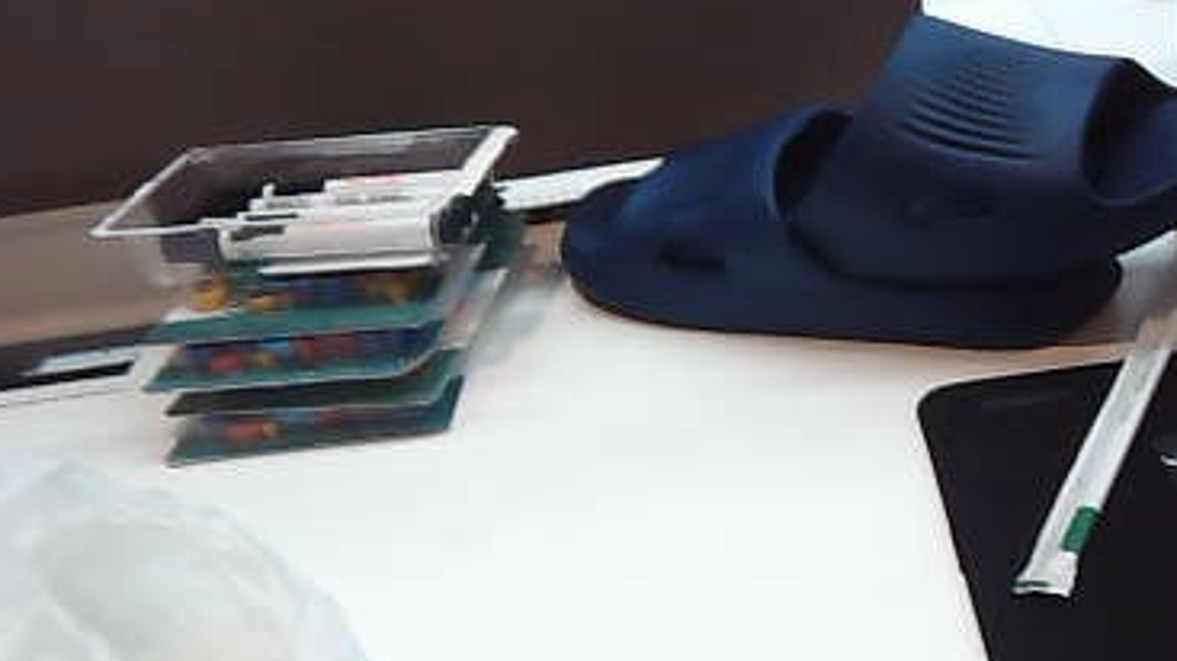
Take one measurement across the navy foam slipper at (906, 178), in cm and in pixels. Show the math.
Real span: about 13.2 cm
Opposite edges: (896, 338), (918, 18)
Span in pixels = sqrt((918 - 896)^2 + (338 - 18)^2) = 321 px
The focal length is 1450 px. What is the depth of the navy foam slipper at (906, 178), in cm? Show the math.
Depth = focal length * real span / span in pixels = 1450 * 13.2 / 321 = 59.6 cm
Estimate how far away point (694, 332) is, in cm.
67.7
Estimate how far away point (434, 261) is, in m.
0.648
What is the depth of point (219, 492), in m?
0.624
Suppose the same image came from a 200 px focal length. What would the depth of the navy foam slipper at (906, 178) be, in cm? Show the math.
Depth = focal length * real span / span in pixels = 200 * 13.2 / 321 = 8.2 cm
